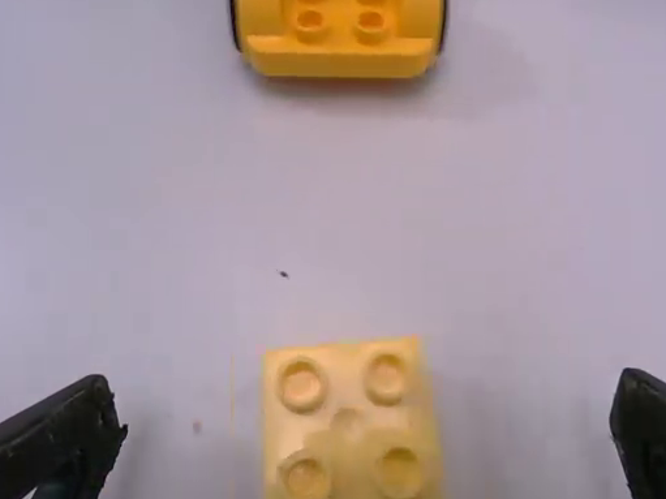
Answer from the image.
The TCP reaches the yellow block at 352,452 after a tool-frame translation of 0.002m to the left, 0.005m down and 0.007m back.
